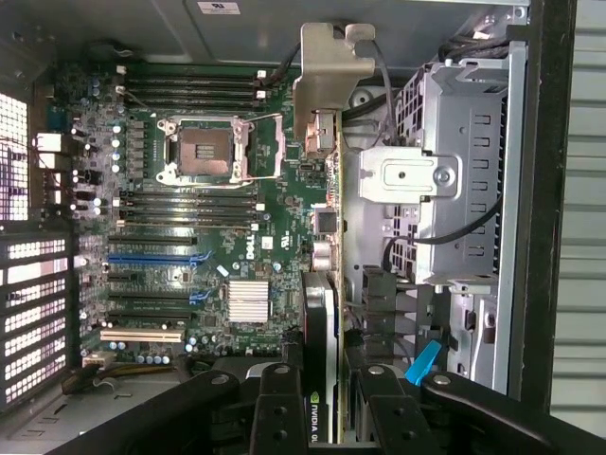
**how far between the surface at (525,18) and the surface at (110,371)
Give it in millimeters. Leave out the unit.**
478

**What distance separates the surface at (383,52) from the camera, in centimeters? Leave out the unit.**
35.9

